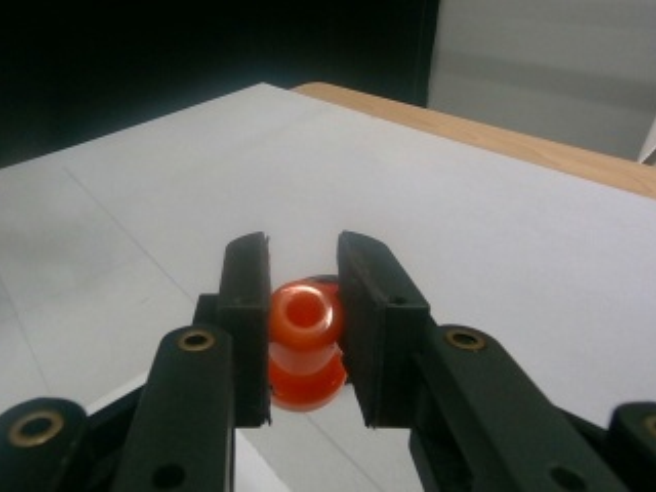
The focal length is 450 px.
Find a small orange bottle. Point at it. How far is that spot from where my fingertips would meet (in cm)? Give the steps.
Where the fingertips would meet: at (298, 271), depth ≈ 11.2 cm
Small orange bottle: at (304, 363), depth ≈ 9.5 cm
Forward = object depth − fingertip depth = 9.5 − 11.2 = -1.7 cm
Right of the fingertips ≈ 0.0 cm
Down from the fingertips ≈ 1.9 cm
Total distance = √(forward² + right² + down²) = √((-1.7)² + 0.0² + 1.9²) = 2.5 cm
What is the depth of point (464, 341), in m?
0.072
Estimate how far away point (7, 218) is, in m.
0.381
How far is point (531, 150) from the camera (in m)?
0.431
